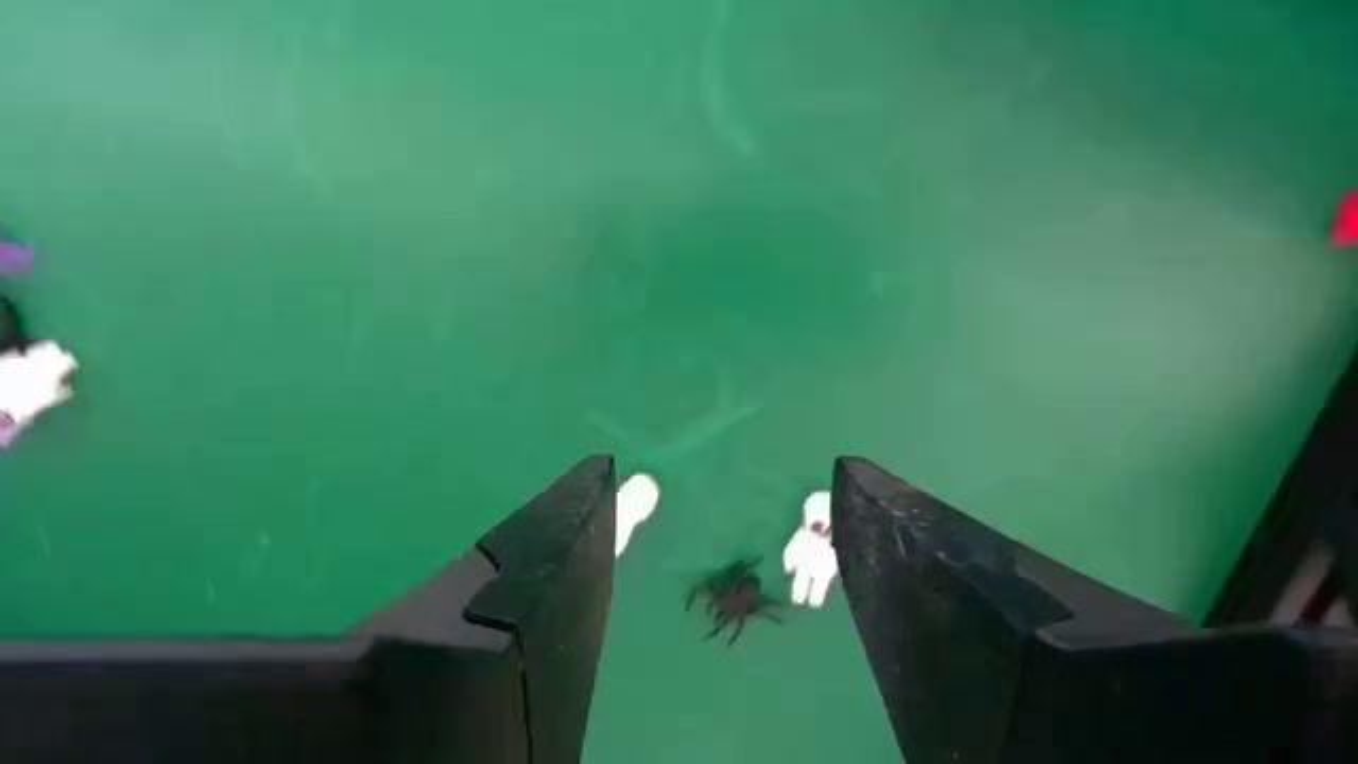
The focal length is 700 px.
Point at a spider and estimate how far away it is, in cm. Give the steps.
Position in the image: (737, 601)
Edges: (717, 573), (742, 628)
Span in the image = √((742 - 717)² + (628 - 573)²) = 60 px
True span ≈ 2.1 cm
Depth = focal length × true span / span in the image = 700 × 2.1 / 60 = 24.5 cm
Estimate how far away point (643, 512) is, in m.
0.225
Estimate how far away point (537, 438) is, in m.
0.226
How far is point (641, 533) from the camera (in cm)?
23.2
